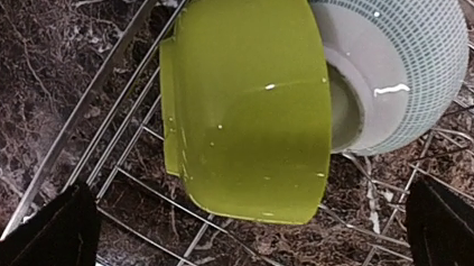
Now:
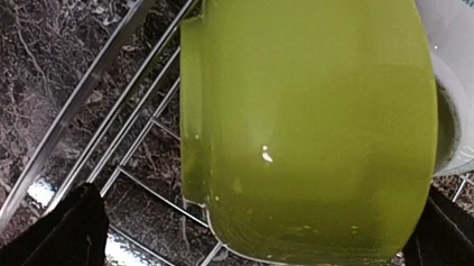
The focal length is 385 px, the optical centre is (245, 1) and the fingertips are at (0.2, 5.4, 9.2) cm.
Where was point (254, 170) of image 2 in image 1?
[212, 145]
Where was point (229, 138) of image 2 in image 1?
[194, 124]
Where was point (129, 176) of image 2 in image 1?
[125, 174]
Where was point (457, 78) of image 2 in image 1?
[362, 75]
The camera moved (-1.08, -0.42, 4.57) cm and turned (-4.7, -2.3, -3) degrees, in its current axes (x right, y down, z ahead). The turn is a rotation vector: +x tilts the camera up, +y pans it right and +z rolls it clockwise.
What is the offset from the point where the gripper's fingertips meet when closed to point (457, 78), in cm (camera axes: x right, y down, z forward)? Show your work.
Same point in image 1: (362, 75)
Lens distortion: too large to triangulate
Depth ~ 9.2 cm
Right of the camera ~ 5.8 cm
Down from the camera ~ 2.1 cm
From the fingertips = (right, down, depth) - fingertips = (5.8, 2.1, 9.2) - (0.2, 5.4, 9.2) = (5.6, -3.3, 0.0) cm
If I closed now, would that point be between the fingertips? no
